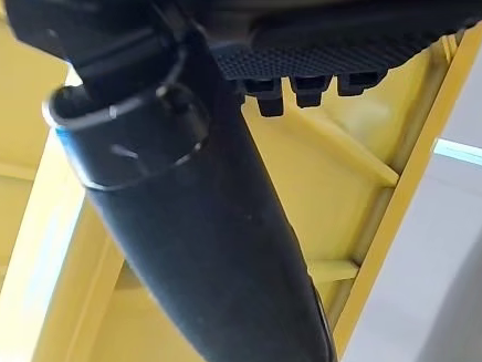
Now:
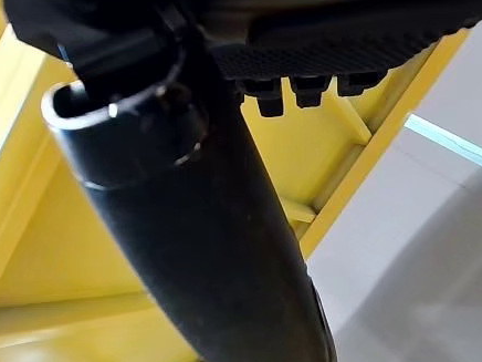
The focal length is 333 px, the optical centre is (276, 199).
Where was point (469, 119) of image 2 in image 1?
out of view
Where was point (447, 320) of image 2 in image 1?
out of view
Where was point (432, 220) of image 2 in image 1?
[479, 241]
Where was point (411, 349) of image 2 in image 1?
out of view
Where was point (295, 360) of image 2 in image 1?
on the gripper
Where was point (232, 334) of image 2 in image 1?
on the gripper
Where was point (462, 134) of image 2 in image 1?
out of view
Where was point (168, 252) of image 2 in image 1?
on the gripper
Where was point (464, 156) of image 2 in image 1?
out of view
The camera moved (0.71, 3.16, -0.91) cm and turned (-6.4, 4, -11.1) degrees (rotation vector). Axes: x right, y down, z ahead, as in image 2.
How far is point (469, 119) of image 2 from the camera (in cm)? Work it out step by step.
In image 1: out of view, so can't triangulate
Depth by eye: about 66.9 cm
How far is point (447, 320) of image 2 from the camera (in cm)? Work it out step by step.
In image 1: out of view, so can't triangulate
Depth by eye: about 65.2 cm
